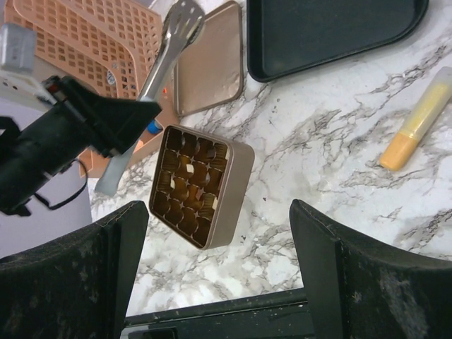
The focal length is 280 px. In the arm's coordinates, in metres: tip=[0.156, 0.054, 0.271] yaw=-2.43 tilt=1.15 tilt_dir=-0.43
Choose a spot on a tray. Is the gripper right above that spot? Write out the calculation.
Tray: pixel (295, 35)
Where the gripper would land: (369, 202)
Gap right in the picture ≈ -0.084 m
Gap up in the picture ≈ 0.252 m
Picture right, in the arm's axes = (cos(yaw), sin(yaw)) = (cos(-2.43), sin(-2.43)) = (-0.757, -0.653)
Picture up, in the arm's axes = (-sin(yaw), cos(yaw)) = (0.653, -0.757)
Move = gap right * picture right + gap up * picture up = -0.084 * (-0.757, -0.653) + 0.252 * (0.653, -0.757) = (0.228, -0.136) m
Goal = tip + move = (0.156, 0.054) + (0.228, -0.136) = (0.384, -0.082) m
Length of the move = sqrt(0.228^2 + (-0.136)^2) = 0.265 m
Lined up (within 0.02 m)? 0.265 >= 0.02, so no
